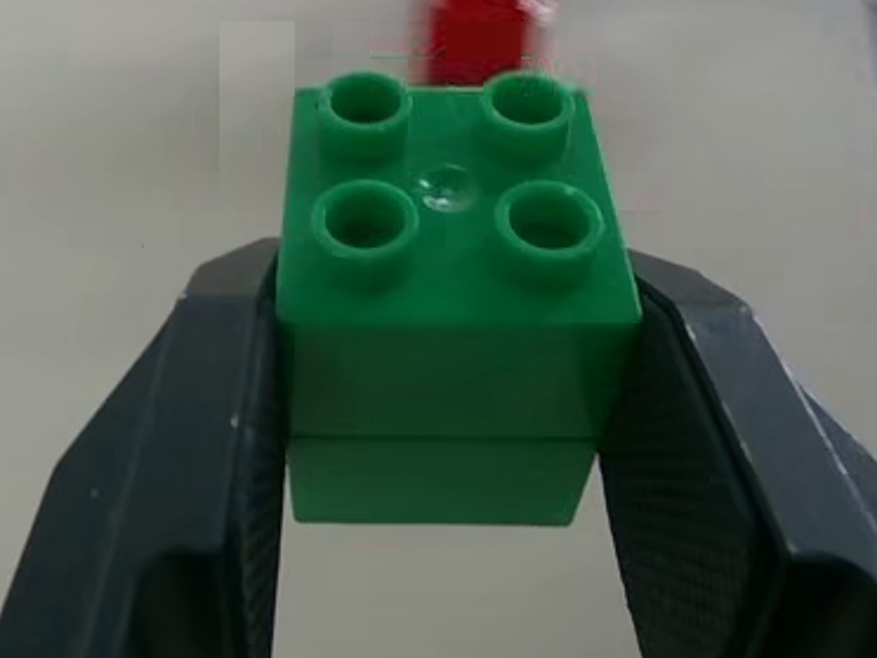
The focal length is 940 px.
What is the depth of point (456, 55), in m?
0.258
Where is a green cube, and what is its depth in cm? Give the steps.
Position in the image: (456, 293)
Edges: (277, 298), (635, 298)
Size in pixels = 635 - 277 = 358 px
Physical size ≈ 3.0 cm
Distance from the camera = focal length · physical size / size in pixels = 940 · 3.0 / 358 = 7.9 cm
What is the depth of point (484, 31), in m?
0.253
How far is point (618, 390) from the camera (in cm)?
8.2
